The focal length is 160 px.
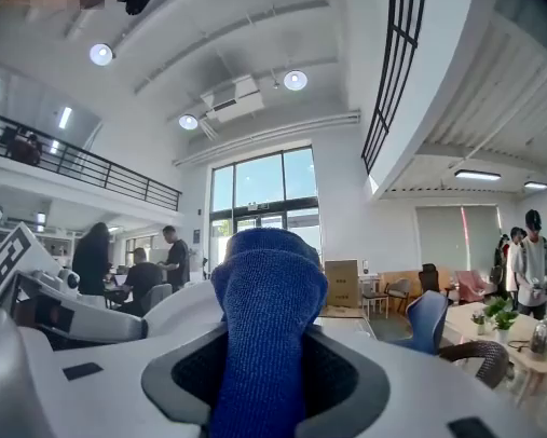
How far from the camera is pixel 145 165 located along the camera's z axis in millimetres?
4322

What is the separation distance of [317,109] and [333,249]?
4118mm

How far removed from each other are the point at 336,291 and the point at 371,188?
2323 millimetres

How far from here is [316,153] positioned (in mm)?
4567

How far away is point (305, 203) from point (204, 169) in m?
3.780

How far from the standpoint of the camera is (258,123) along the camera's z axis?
5015 mm

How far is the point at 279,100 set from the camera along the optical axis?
4719mm

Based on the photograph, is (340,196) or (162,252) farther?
(162,252)

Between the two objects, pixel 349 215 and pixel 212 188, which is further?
pixel 212 188

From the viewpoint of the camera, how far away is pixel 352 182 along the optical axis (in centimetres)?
404.2

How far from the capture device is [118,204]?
3.261 meters

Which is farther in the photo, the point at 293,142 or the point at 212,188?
the point at 212,188

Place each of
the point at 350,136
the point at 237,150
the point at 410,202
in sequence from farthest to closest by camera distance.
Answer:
the point at 237,150
the point at 350,136
the point at 410,202

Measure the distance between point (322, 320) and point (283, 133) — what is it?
4.939 meters

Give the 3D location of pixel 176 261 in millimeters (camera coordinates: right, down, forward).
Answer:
(-1434, 601, 2117)

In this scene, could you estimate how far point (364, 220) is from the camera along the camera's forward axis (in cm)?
374.8

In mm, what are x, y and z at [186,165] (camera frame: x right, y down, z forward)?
(-3302, -2119, 5727)

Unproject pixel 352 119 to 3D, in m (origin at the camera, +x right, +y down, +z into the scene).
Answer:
(2.203, -2.854, 4.103)

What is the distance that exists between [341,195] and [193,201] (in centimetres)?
471.6

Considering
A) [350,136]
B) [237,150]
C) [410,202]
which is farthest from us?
[237,150]

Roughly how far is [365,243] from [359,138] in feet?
9.646

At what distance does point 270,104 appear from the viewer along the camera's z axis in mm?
4832

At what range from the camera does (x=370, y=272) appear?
3.411 meters
